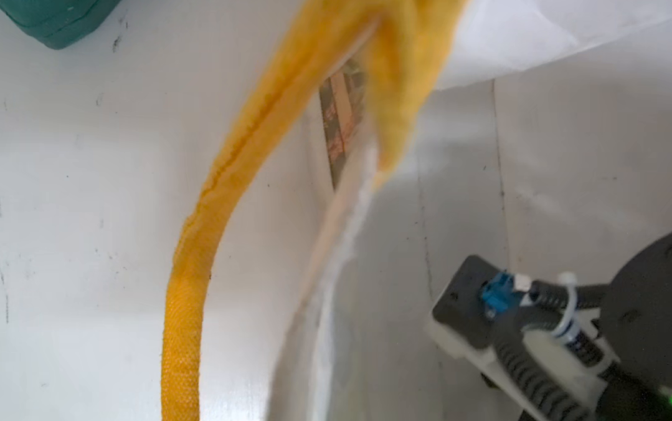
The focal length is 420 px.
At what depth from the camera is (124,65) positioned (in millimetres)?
260

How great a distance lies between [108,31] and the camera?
0.26m

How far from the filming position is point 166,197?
10.30 inches

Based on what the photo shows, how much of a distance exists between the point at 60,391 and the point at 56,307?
5.0 centimetres

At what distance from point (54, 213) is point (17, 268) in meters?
0.04

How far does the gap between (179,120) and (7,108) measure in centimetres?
10.1

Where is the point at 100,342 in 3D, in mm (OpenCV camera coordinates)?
(-150, 78, 246)

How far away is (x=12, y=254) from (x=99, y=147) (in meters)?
0.08

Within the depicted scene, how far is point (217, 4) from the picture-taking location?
0.910 ft

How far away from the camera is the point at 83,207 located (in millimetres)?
248

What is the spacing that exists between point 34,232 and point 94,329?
0.07 metres

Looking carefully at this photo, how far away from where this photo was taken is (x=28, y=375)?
0.23 m

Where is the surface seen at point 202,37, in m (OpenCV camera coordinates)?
(-0.089, -0.104, 0.274)

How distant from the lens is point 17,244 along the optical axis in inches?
9.32

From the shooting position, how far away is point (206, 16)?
0.28 metres

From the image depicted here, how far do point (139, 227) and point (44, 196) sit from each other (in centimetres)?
5.9

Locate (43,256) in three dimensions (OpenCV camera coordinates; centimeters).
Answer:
(-18.2, 2.7, 24.0)

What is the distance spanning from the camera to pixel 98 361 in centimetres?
24.5
